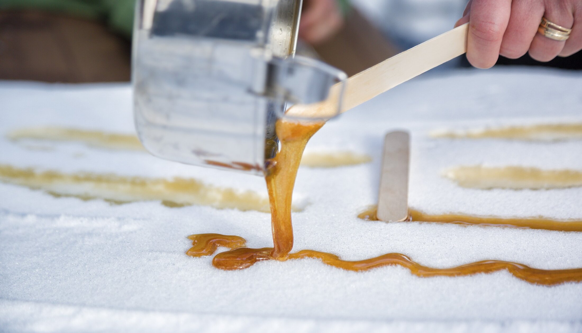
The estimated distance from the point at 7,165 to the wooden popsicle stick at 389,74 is 275 mm.
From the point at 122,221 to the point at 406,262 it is 165 mm.
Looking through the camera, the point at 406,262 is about 329 mm away.
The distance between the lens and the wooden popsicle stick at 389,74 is 344 mm.
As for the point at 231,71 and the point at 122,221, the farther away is the point at 122,221.
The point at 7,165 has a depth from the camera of 442 mm.
